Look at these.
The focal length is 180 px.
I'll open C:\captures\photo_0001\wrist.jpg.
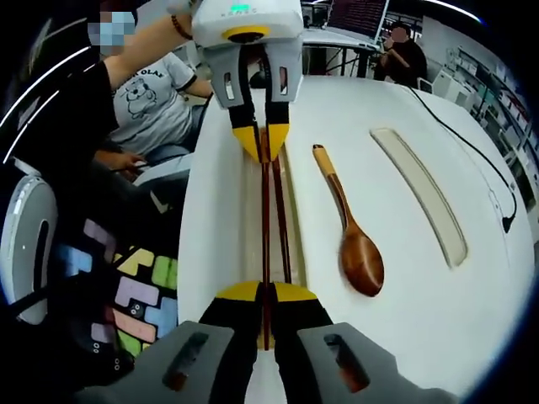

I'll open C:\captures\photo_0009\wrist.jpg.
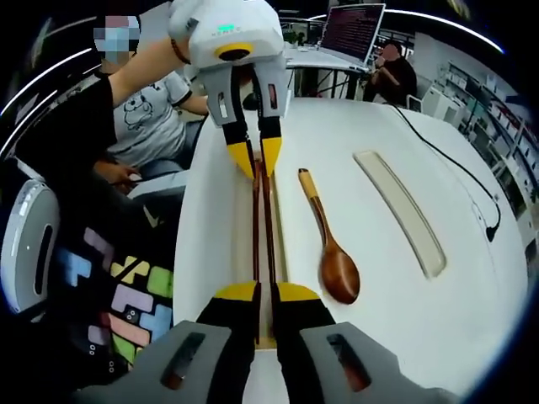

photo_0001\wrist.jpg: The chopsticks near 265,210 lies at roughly 170 millimeters from the camera.
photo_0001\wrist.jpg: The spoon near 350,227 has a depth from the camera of 151 millimeters.
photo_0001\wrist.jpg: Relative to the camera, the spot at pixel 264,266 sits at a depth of 134 millimeters.
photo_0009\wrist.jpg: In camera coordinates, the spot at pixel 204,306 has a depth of 146 millimeters.
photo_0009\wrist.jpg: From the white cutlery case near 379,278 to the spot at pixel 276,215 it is 141 millimeters.
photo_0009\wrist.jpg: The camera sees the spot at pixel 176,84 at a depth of 514 millimeters.
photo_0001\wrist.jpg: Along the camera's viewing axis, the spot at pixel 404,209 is 159 millimeters out.
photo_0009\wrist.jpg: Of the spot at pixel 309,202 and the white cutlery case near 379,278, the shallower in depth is the white cutlery case near 379,278.
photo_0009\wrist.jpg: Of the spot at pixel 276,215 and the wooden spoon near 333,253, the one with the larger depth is the spot at pixel 276,215.
